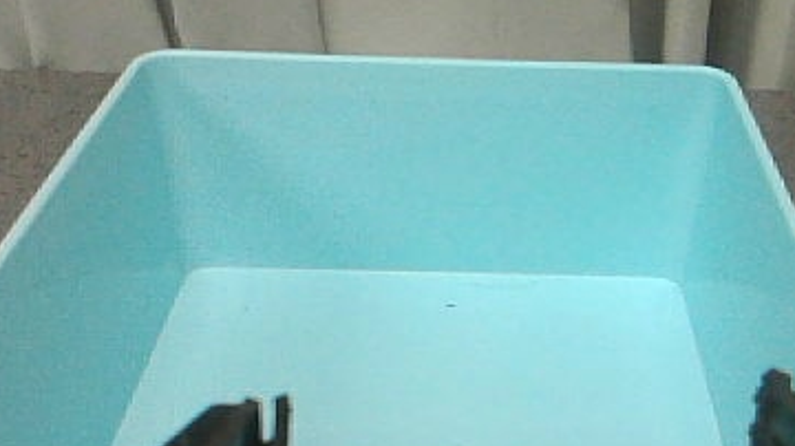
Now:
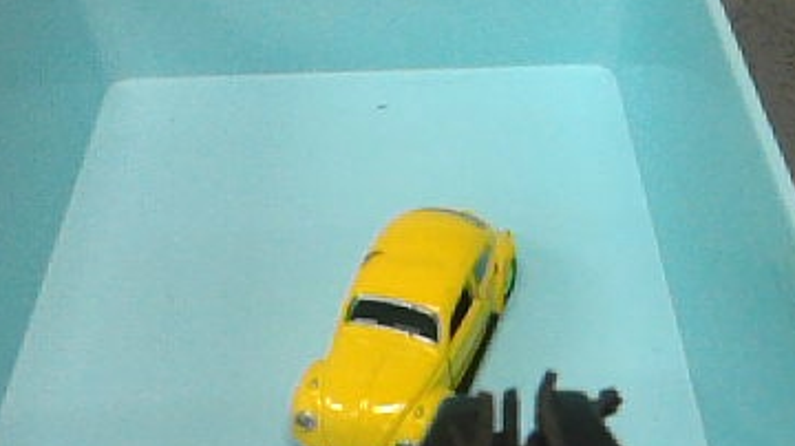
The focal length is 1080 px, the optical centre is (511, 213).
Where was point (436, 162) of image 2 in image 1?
[502, 364]
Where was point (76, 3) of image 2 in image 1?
[168, 192]
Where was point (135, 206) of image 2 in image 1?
[202, 391]
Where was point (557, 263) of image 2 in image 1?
out of view
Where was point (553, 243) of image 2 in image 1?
out of view
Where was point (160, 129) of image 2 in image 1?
[232, 316]
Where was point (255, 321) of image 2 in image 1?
out of view
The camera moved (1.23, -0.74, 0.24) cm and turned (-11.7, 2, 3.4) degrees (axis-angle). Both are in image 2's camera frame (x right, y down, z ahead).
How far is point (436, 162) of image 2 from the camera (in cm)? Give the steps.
Match in image 1: (502, 364)
Lens distortion: small
With the camera's turn undone = (502, 364) rotated by (11.7, -2, -3.4) degrees = (467, 144)
Shift in x = 467 − 436 = 31 px
Pixels from centre = 467 − 511 = -44 px
Depth = (focal length × move right − pixels from centre × move ahead) ÷ shift = (1080 × 1.23 − (-44) × 0.24) ÷ 31 = (1328.4 − (-10.56)) ÷ 31 = 1338.96 ÷ 31 = 43.2 cm
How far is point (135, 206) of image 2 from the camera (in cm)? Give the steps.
Match in image 1: (202, 391)
Lens distortion: small
With the camera's turn undone = (202, 391) rotated by (11.7, -2, -3.4) degrees = (170, 189)
Shift in x = 170 − 135 = 35 px
Pixels from centre = 170 − 511 = -341 px
Depth = (focal length × move right − pixels from centre × move ahead) ÷ shift = (1080 × 1.23 − (-341) × 0.24) ÷ 35 = (1328.4 − (-81.84)) ÷ 35 = 1410.24 ÷ 35 = 40.3 cm
